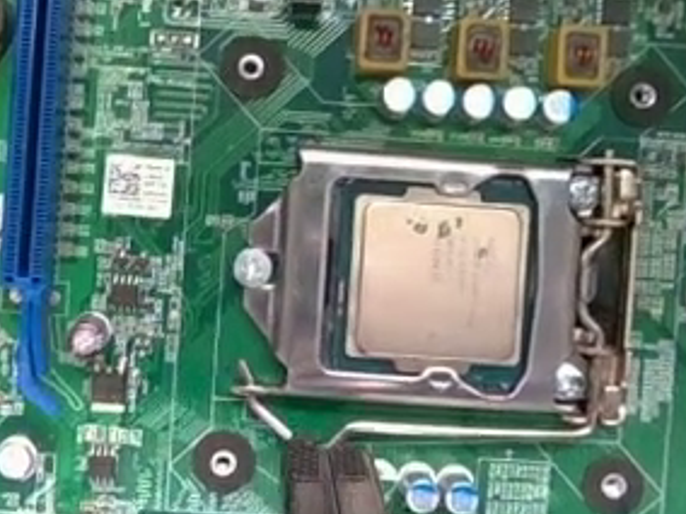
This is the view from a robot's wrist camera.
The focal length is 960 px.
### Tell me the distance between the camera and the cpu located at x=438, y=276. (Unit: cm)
~18.0 cm

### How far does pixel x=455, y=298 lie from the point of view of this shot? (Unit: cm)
~18.0 cm

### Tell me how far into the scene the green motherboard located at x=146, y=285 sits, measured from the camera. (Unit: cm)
~18.1 cm

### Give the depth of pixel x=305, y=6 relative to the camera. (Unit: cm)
~17.6 cm

